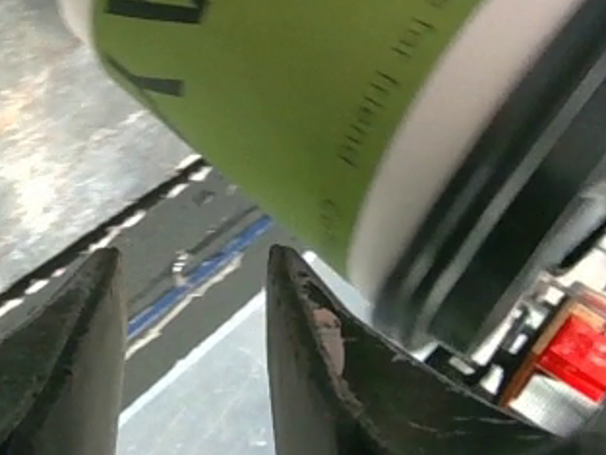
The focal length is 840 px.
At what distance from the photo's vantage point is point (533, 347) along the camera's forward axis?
3.463 m

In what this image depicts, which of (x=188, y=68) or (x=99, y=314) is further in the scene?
(x=188, y=68)

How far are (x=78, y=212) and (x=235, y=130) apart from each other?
10.6 cm

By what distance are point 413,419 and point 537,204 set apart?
0.067 meters

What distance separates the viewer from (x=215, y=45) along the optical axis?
15.8 centimetres

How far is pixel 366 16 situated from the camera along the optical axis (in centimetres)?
14.4

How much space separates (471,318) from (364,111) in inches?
1.53

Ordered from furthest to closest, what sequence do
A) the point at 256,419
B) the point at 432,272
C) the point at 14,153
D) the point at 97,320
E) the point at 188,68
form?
1. the point at 256,419
2. the point at 14,153
3. the point at 188,68
4. the point at 432,272
5. the point at 97,320

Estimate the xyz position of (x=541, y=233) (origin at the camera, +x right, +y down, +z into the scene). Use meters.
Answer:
(0.037, 0.001, 0.138)

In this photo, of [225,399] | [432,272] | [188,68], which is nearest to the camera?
[432,272]

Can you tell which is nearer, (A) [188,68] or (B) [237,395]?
(A) [188,68]

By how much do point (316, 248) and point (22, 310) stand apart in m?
0.128

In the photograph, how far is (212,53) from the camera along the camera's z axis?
6.27 inches

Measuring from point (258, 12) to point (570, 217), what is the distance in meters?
0.065

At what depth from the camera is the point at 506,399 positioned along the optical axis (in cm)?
366.4

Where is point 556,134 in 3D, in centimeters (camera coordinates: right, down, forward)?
(3.8, -1.5, 13.3)

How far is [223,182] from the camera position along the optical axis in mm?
321

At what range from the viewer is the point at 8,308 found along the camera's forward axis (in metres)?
0.250

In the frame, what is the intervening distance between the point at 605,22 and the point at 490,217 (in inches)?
1.38

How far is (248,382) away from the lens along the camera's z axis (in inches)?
19.06

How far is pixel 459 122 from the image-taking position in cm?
13.5

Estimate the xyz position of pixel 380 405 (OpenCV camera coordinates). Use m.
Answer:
(0.007, 0.016, 0.081)

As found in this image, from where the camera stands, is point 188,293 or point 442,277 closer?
point 442,277
